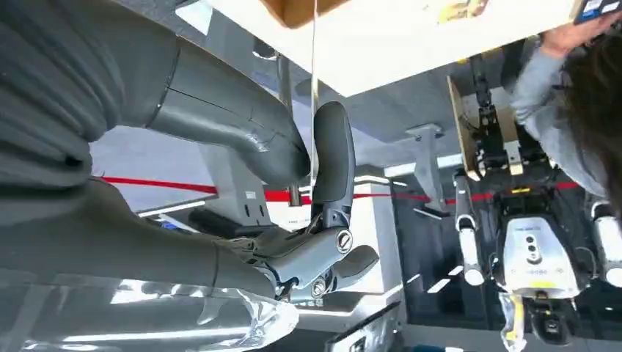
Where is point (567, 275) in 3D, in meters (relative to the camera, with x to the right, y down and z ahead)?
(1.189, 0.453, 1.461)

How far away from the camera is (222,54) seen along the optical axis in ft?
4.21

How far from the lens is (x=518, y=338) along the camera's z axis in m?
1.52

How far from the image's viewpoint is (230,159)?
1.22 meters

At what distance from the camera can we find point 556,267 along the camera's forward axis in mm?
1480

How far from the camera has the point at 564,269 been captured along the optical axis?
1.47 m

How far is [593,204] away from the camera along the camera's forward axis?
145.2 centimetres

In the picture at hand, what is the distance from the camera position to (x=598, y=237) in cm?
143.9

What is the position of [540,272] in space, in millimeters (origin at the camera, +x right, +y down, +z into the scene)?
(1099, 453, 1507)

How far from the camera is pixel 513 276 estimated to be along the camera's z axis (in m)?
1.56

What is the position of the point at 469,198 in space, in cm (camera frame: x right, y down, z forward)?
(90.1, 11.7, 181.0)

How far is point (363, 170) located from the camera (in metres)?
5.68
